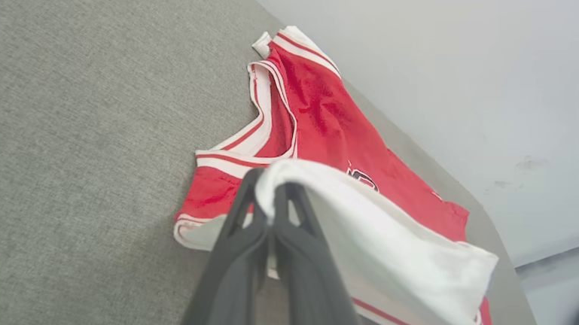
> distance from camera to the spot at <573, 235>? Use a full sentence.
In camera coordinates, the spot at <573, 235> has a depth of 121 cm.
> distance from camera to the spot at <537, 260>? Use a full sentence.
In camera coordinates, the spot at <537, 260> has a depth of 139 cm.
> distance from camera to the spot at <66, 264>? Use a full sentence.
In camera coordinates, the spot at <66, 264> has a depth of 18 cm.
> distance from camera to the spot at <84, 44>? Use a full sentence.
In camera coordinates, the spot at <84, 44> has a depth of 24 cm.
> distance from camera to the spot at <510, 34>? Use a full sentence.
In camera coordinates, the spot at <510, 34> has a depth of 70 cm.
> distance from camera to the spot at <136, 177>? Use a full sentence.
In camera coordinates, the spot at <136, 177> has a depth of 22 cm.
